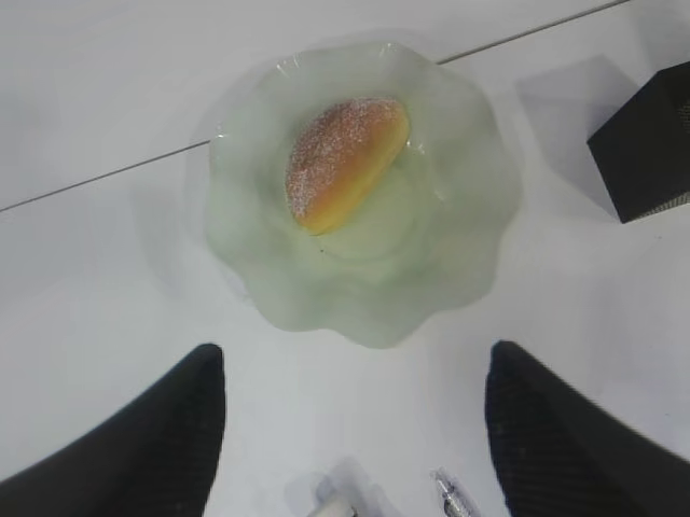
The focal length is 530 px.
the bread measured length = 10.9 cm.
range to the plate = 36.1 cm.
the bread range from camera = 36.1 cm.
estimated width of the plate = 21.4 cm.
